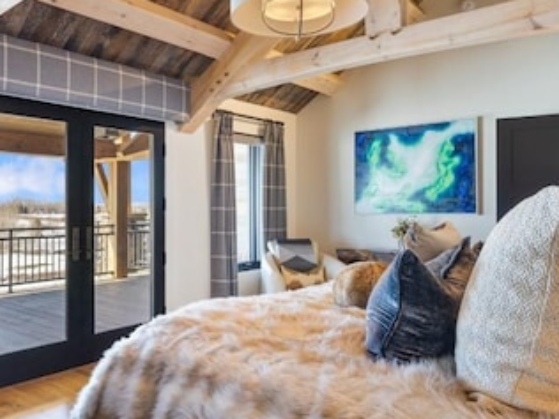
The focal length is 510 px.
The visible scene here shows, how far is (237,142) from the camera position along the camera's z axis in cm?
574

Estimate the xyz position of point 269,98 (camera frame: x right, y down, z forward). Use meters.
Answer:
(-0.14, -1.28, 5.90)

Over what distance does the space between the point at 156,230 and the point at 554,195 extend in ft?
11.8

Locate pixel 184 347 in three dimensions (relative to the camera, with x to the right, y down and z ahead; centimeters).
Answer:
(-36, 52, 189)

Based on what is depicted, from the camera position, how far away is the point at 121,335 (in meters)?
4.11

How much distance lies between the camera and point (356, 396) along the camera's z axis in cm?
149

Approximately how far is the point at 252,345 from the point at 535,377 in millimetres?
889

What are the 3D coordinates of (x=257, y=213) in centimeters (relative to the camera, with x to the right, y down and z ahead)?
(-29, 4, 604)

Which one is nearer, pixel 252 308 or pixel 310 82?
pixel 252 308

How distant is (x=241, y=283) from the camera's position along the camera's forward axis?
18.7 ft

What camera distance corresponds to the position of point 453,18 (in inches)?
141

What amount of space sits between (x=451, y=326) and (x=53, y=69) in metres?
3.04

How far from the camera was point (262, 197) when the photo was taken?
19.4ft

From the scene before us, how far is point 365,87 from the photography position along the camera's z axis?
19.8 ft

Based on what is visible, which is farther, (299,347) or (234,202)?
(234,202)

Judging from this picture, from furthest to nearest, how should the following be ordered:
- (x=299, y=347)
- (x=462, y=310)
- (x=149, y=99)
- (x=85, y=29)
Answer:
(x=149, y=99) > (x=85, y=29) > (x=299, y=347) > (x=462, y=310)

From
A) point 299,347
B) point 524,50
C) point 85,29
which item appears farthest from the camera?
point 524,50

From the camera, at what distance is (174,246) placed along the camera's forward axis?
15.4 feet

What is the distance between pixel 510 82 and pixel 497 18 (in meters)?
1.92

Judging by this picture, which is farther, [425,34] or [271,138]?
[271,138]

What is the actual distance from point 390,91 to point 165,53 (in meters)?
2.75

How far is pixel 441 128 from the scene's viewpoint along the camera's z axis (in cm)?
552

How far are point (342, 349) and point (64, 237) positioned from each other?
8.65 feet
